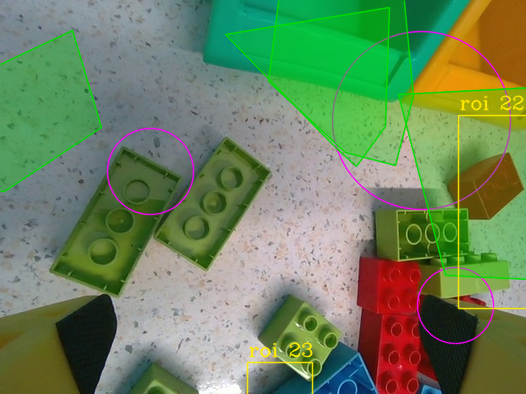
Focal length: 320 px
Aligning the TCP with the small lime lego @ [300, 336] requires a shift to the right.
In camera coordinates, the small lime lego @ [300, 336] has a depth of 17.1 cm.
